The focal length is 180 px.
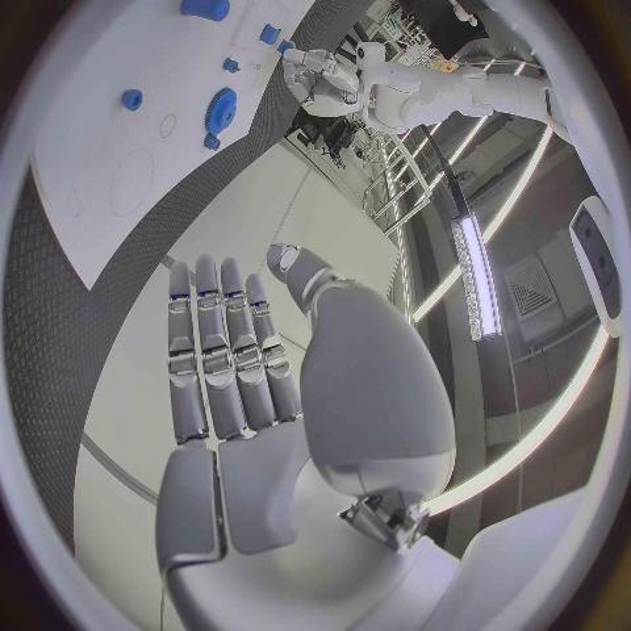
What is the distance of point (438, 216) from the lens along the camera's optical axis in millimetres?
2265

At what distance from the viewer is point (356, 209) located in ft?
4.18

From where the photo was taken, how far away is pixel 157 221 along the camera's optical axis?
19.7cm

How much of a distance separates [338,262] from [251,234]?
593mm

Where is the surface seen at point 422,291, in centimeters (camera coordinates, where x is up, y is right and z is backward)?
(29.3, 178.5, -244.9)

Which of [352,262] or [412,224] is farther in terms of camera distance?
[412,224]

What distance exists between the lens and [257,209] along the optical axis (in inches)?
38.85

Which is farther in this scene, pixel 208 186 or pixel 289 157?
pixel 289 157

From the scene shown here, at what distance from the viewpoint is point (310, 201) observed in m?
1.14

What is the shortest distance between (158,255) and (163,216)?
72mm

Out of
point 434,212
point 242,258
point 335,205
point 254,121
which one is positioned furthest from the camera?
point 434,212

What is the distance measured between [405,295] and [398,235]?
93.9 centimetres

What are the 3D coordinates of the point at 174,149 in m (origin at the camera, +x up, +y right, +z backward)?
(0.165, -0.168, -0.146)

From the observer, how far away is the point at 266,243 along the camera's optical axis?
1.00 meters

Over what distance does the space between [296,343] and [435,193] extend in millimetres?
3140

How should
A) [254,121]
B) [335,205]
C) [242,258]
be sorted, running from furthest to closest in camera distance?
[335,205]
[242,258]
[254,121]

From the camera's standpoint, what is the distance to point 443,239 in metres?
2.15

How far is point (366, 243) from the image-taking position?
4.283 ft

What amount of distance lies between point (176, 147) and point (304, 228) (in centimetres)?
102.3

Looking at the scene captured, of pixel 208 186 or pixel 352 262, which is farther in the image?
pixel 352 262

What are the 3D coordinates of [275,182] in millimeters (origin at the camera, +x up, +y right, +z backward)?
(700, -223, -1037)

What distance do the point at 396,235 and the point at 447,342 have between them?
5.183ft

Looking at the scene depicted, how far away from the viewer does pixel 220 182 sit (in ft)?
1.14
